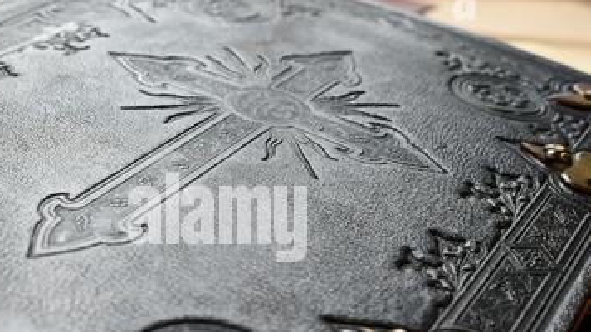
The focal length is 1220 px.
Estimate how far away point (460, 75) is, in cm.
47.5
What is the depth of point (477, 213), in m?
0.382
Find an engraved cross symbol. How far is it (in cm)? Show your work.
Position in the image: (226, 128)
Edge pixels: (40, 205), (395, 105)
Size in pixels = √((395 − 40)² + (205 − 105)²) = 369 px
Real size ≈ 12.7 cm
Distance from the camera = focal length × real size / size in pixels = 1220 × 12.7 / 369 = 42.0 cm
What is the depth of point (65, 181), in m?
0.364
